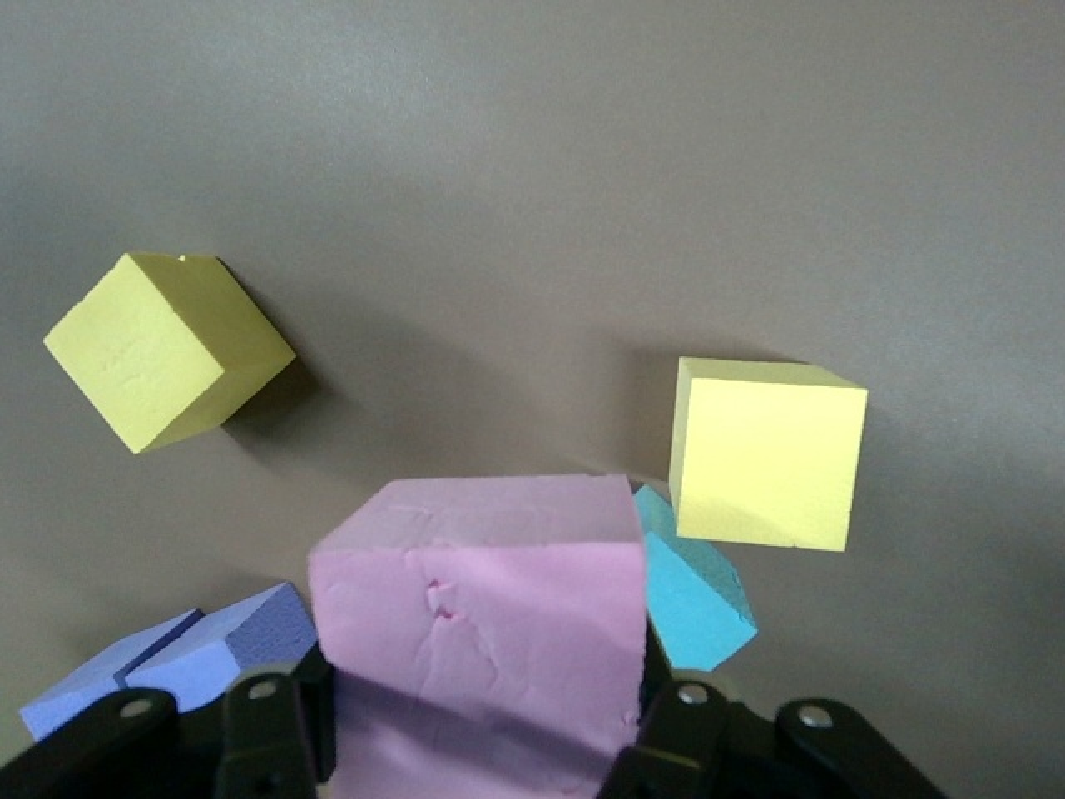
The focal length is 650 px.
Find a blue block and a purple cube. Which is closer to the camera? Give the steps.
Blue block: at (689, 590), depth ≈ 24.7 cm
Purple cube: at (185, 658), depth ≈ 28.9 cm
Compare the depths: 24.7 < 28.9
Closer to the camera: blue block
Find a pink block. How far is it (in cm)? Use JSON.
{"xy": [483, 635], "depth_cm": 11.5}
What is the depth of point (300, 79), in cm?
29.1
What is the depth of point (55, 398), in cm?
34.2
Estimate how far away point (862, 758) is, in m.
0.095
